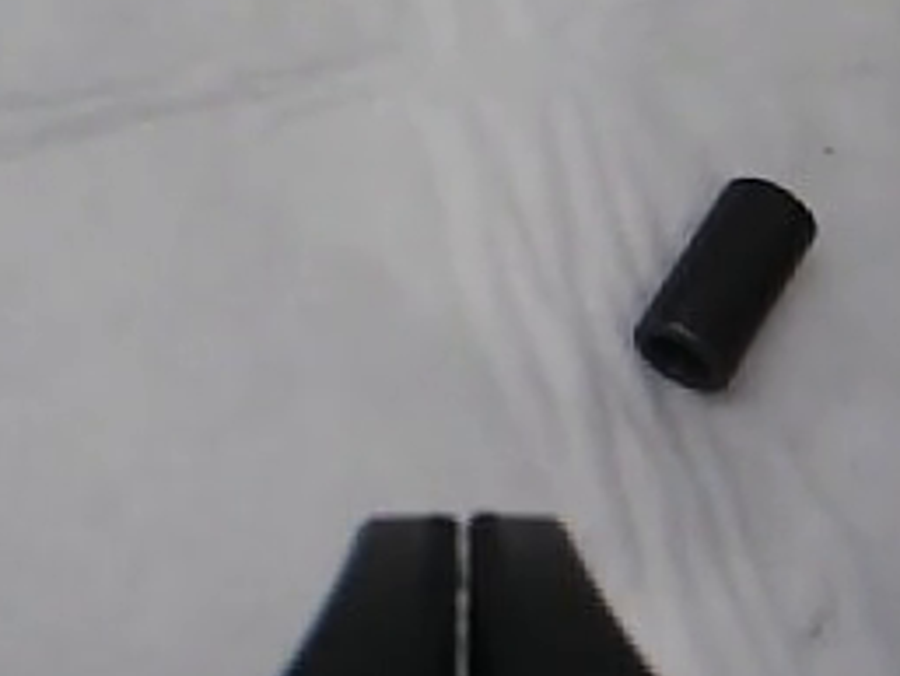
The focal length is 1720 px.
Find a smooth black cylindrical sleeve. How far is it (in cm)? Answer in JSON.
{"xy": [698, 330], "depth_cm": 27.5}
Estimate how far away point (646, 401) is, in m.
0.29
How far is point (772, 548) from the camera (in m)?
0.28
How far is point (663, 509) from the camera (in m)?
0.28
